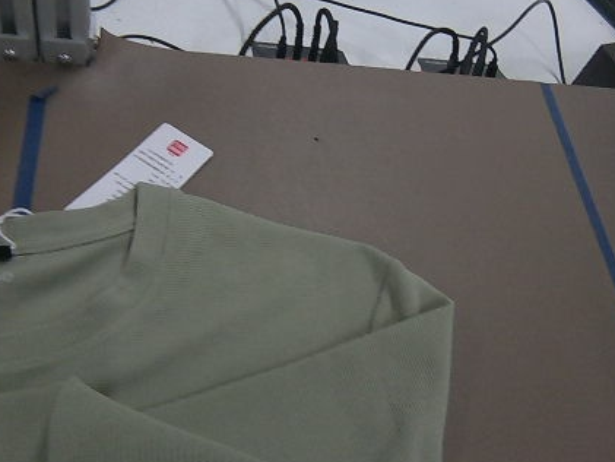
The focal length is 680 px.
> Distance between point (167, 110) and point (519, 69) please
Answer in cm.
44.5
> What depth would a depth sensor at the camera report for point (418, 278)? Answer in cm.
42.6
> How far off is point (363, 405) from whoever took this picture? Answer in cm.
38.4
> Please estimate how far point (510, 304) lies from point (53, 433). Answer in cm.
28.4
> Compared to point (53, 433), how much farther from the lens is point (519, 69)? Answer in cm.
41.6
